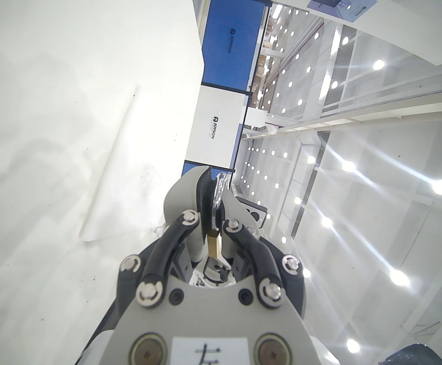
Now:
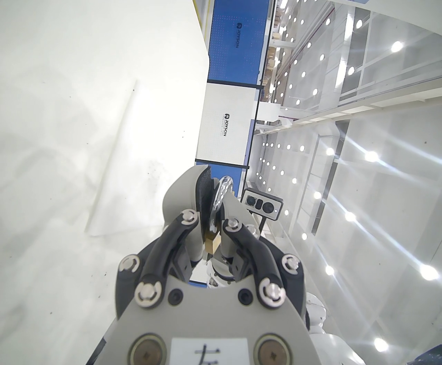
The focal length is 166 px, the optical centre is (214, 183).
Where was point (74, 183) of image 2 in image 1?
[72, 187]
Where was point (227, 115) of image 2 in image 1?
[216, 118]
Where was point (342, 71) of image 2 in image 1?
[326, 84]
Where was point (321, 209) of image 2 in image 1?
[300, 214]
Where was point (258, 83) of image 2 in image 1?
[247, 90]
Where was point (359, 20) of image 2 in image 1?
[346, 37]
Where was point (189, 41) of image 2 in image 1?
[187, 47]
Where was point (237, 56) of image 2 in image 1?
[228, 61]
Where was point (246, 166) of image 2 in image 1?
[232, 170]
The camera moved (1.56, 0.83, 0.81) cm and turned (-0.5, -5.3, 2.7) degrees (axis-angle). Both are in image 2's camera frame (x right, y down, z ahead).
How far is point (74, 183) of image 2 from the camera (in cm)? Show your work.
In image 1: (72, 187)
Lens distortion: too large to triangulate
Depth ≈ 15.2 cm
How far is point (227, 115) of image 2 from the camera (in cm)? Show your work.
In image 1: (216, 118)
Lens distortion: small
With the camera's turn undone = (216, 118) rotated by (0.5, 5.3, -2.7) degrees = (228, 116)
Shift in x = 228 - 227 = 1 px, too small to triangulate
Depth ≈ 299.1 cm
